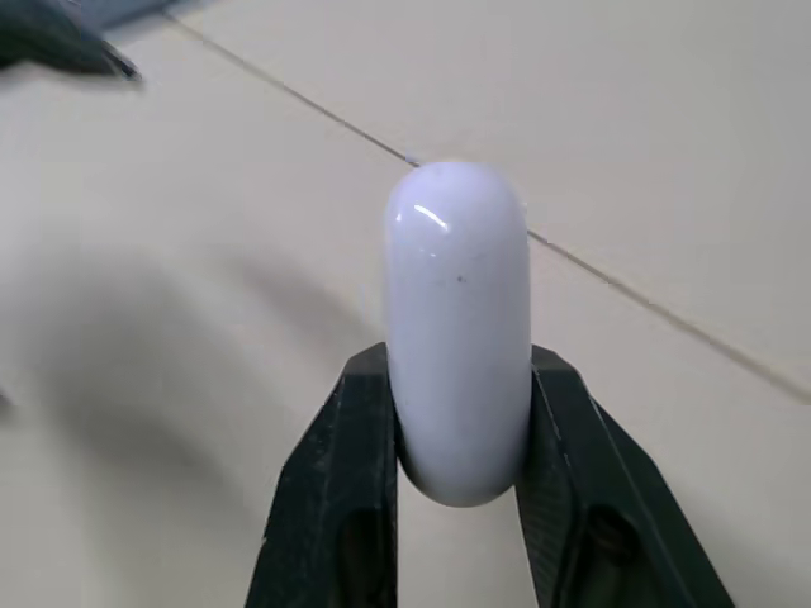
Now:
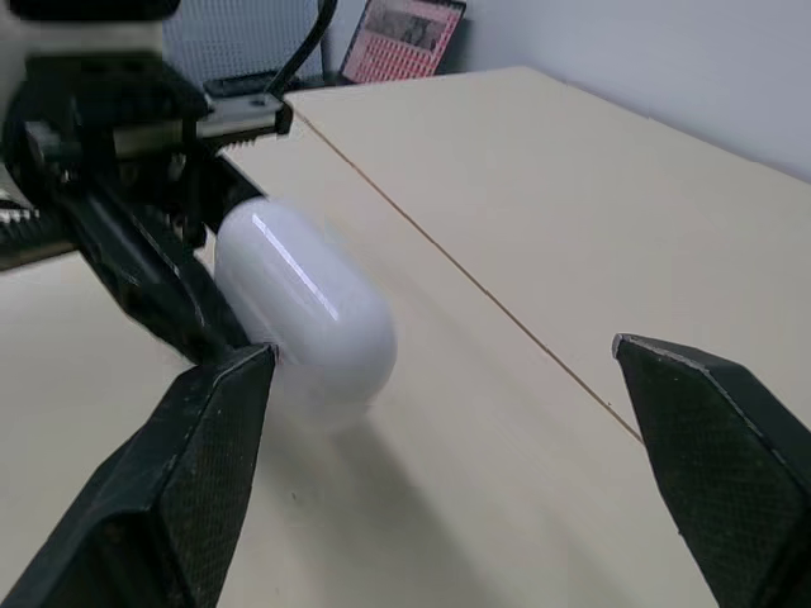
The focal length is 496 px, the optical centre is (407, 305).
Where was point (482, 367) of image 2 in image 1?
hidden
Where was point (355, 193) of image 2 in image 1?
[273, 104]
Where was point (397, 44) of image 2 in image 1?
out of view
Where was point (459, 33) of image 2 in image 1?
out of view
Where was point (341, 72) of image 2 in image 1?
out of view
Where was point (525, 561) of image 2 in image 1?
hidden
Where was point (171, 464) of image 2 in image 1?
on the gripper
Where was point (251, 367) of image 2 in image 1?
on the gripper
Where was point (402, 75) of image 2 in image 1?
out of view
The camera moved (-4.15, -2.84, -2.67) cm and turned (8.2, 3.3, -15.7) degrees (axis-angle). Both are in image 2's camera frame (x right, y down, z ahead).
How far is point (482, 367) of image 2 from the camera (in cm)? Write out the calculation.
Same point in image 1: hidden, so can't triangulate
Depth by eye ≈ 26.9 cm
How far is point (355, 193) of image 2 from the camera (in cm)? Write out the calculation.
Same point in image 1: (273, 104)
Lens distortion: small
Without the rotation = (273, 104) rotated by (-8.2, -3.3, 15.7) degrees = (298, 149)
Shift in x = 298 - 355 = -57 px
Pixels from centre = 298 - 407 = -109 px
Depth = (focal length * move right - pixels from centre * move ahead) / shift = (496 * (-4.15) - (-109) * (-2.67)) / (-57) = (-2058.4 - 291.03) / (-57) = -2349.43 / (-57) = 41.2 cm
